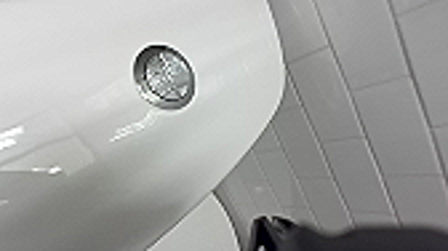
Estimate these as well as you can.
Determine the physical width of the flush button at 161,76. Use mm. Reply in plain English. 53 millimeters, roughly.
